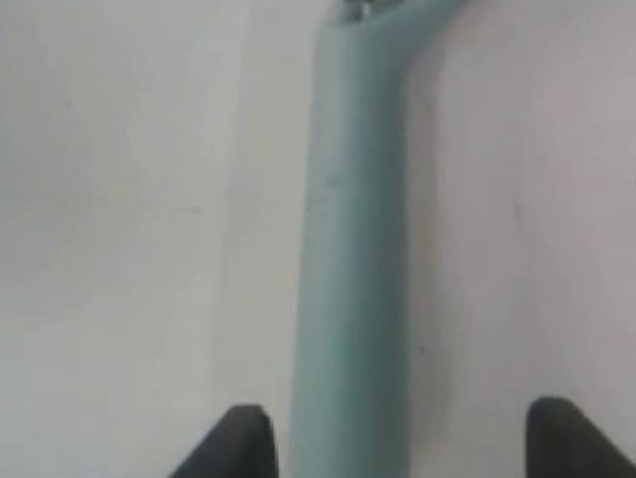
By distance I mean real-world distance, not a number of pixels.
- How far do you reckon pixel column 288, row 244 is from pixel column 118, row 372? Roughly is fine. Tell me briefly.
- Best guess: 4 cm.
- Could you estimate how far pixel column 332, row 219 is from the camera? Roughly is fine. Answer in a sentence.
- It's 15 cm away.
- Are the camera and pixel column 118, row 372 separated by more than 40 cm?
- nope
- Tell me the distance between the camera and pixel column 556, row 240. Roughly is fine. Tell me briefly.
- 17 cm from the camera.
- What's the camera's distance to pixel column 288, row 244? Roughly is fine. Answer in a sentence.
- Its depth is about 17 cm.
